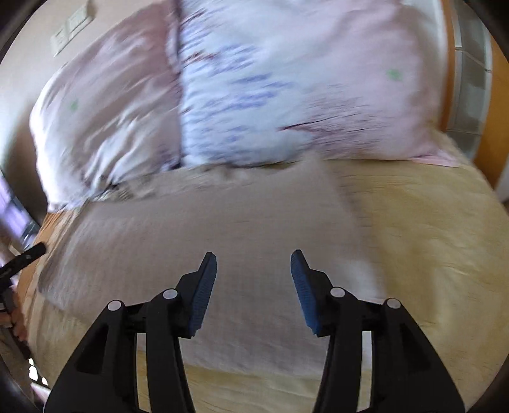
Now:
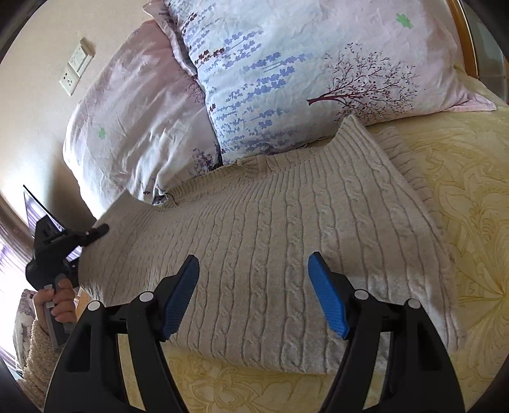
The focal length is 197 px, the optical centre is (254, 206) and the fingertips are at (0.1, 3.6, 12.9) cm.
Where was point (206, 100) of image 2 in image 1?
[183, 100]
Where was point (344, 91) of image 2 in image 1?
[317, 125]
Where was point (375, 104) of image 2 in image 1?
[342, 142]
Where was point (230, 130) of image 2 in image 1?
[199, 136]
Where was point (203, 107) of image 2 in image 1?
[177, 106]
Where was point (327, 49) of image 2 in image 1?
[314, 84]
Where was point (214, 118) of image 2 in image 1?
[186, 120]
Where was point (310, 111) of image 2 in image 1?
[280, 136]
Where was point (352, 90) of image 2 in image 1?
[325, 126]
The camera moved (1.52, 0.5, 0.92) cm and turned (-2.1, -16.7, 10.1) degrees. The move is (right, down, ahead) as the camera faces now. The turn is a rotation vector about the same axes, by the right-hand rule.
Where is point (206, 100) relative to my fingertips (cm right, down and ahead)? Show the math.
Same point in image 1: (183, 100)
Lens distortion: too large to triangulate
Estimated depth ≈ 25.2 cm
Right of the camera ≈ -6.9 cm
Down from the camera ≈ -15.6 cm
Offset = (right, down, depth) − fingertips = (-6.9, -15.6, 25.2) − (0.1, 3.6, 12.9) = (-7.0, -19.2, 12.3) cm
Between the fingers? no
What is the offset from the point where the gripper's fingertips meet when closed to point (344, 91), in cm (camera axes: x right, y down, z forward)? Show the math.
Same point in image 1: (317, 125)
Lens distortion: too large to triangulate
Estimated depth ≈ 17.0 cm
Right of the camera ≈ 9.8 cm
Down from the camera ≈ -12.5 cm
Offset = (right, down, depth) − fingertips = (9.8, -12.5, 17.0) − (0.1, 3.6, 12.9) = (9.7, -16.1, 4.1) cm
Between the fingers? no
